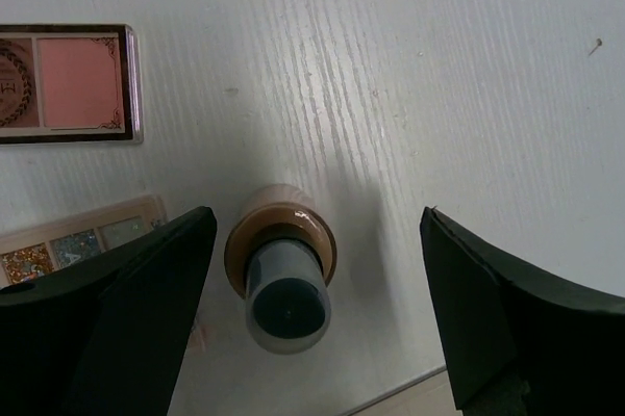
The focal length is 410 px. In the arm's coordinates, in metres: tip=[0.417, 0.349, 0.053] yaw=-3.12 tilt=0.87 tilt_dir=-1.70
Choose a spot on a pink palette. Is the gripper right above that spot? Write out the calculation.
Pink palette: at (68, 77)
Where the gripper would land: (316, 217)
Error right in the picture ~ -0.094 m
Error up in the picture ~ 0.052 m
Picture right, in the arm's axes = (cos(yaw), sin(yaw)) = (cos(-3.12), sin(-3.12)) = (-1.000, -0.022)
Picture up, in the arm's axes = (-sin(yaw), cos(yaw)) = (0.022, -1.000)
Move = error right * picture right + error up * picture up = -0.094 * (-1.000, -0.022) + 0.052 * (0.022, -1.000) = (0.095, -0.050) m
New position = tip + move = (0.417, 0.349) + (0.095, -0.050) = (0.512, 0.299) m
Length of the move = sqrt(0.095**2 + (-0.050)**2) = 0.107 m
Lined up (within 0.02 m)? 0.107 >= 0.02, so no
